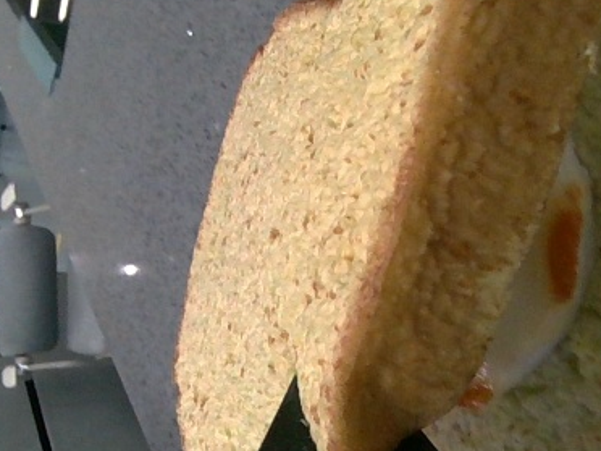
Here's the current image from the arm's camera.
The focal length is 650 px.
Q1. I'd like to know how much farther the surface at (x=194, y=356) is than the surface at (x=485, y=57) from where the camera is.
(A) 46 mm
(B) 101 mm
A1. B

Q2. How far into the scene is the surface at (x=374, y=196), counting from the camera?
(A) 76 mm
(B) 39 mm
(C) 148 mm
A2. A

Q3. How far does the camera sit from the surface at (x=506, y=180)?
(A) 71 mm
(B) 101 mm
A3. A

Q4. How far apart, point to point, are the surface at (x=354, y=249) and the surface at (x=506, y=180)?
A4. 19 mm

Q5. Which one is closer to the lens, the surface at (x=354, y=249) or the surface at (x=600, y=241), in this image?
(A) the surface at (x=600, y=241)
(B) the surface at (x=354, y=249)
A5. B

